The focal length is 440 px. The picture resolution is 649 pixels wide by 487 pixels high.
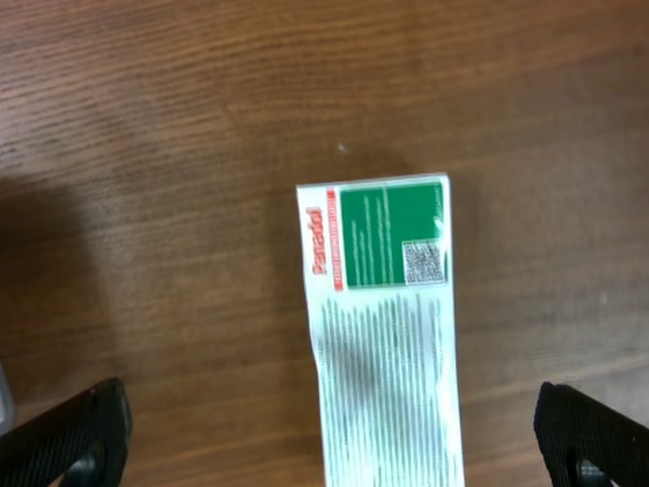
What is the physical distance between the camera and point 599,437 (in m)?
0.072

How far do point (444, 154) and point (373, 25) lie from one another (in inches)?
2.18

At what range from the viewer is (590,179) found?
0.167 meters

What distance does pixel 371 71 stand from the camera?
165 millimetres

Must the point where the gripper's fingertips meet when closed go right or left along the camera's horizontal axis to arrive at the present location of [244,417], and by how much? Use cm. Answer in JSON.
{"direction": "left", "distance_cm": 3.7}

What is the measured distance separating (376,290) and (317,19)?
103 millimetres

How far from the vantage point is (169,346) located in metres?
0.178

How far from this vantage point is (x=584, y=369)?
17.4 cm

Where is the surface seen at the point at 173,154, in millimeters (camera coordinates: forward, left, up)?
(171, 58, 34)

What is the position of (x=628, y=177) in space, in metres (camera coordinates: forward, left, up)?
(0.166, -0.120, 0.026)

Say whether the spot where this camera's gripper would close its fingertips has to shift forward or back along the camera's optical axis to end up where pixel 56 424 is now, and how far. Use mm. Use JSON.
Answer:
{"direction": "back", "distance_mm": 22}

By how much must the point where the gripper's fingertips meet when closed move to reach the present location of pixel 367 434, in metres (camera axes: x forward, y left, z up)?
(0.063, -0.012, -0.035)

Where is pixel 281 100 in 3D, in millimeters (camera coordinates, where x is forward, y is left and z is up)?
(167, 16, 54)

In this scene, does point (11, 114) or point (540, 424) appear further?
point (11, 114)

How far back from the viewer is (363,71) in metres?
0.165

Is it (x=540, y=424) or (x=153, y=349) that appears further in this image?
(x=153, y=349)

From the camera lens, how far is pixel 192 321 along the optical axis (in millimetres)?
177

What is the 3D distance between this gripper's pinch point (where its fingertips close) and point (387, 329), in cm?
5.8

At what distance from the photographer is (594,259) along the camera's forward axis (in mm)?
170

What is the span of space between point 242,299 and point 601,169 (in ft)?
0.492

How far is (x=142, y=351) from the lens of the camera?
0.178 metres

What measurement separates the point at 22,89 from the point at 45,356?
0.104m

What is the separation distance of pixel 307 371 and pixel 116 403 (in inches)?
3.78

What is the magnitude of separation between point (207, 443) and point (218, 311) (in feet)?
0.182

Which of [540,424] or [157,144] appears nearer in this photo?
[540,424]
